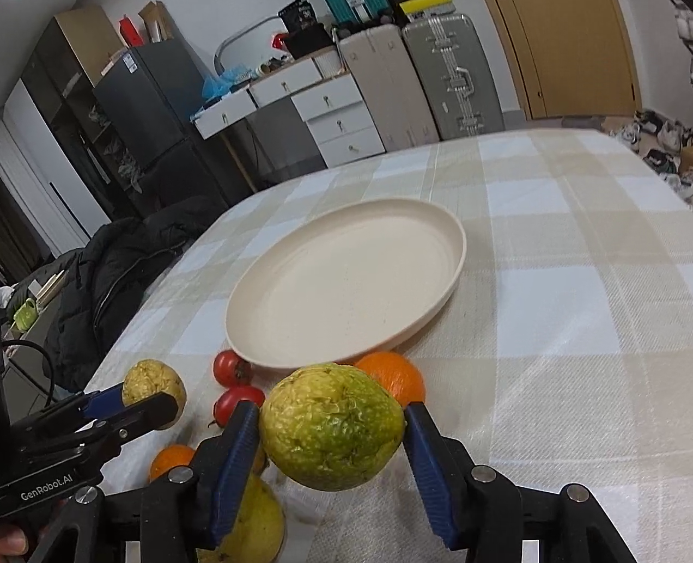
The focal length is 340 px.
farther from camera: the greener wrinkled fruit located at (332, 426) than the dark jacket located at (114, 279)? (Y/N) N
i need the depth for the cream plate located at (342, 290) Approximately 24.1 cm
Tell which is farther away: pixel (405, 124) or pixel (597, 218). Pixel (405, 124)
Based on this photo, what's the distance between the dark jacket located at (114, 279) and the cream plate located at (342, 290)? Approximately 64.9 cm
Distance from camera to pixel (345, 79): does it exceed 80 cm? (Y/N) Y
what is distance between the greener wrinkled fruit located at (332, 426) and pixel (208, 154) Approximately 214.1 cm
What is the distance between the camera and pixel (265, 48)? Approximately 167.3 cm
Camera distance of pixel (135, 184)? Approximately 215.4 cm
